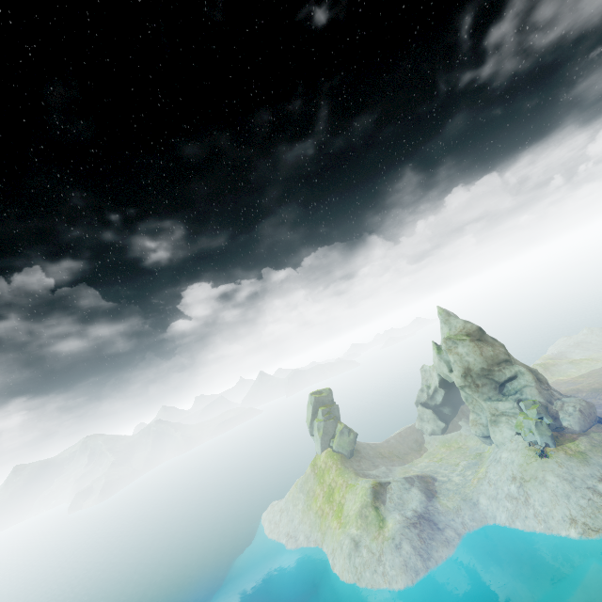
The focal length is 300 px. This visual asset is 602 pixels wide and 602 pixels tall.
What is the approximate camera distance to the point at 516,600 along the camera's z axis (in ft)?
126

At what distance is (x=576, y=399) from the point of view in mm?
55406

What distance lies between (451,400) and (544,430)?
29524 mm

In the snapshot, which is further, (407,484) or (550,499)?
(407,484)

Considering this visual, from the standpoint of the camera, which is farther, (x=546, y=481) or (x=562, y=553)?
(x=546, y=481)

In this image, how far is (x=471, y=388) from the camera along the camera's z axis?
207 feet

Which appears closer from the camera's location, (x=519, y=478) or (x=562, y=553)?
(x=562, y=553)

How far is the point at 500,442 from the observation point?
56031mm

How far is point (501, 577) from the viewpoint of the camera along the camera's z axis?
4112 cm

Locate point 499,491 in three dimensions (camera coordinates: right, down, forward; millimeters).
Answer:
(32726, 31482, 49750)

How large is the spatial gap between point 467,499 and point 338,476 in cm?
2649

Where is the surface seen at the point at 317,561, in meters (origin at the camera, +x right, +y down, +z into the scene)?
(3.26, 51.52, 59.62)

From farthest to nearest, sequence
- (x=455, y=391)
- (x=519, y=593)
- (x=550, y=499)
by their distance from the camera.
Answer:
(x=455, y=391)
(x=550, y=499)
(x=519, y=593)

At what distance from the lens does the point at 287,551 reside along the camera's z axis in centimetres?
6462

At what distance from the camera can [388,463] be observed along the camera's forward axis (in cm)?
7319

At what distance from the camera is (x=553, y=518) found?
140 ft

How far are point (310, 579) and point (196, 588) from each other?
39.3m

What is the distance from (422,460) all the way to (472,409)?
59.6ft

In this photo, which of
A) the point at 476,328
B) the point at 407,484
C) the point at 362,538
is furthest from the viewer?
the point at 476,328

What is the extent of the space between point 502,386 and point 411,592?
40.2 m

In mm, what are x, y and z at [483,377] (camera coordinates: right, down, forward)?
(38197, 16006, 62844)

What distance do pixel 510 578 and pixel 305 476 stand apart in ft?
146

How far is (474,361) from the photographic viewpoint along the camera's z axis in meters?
63.5
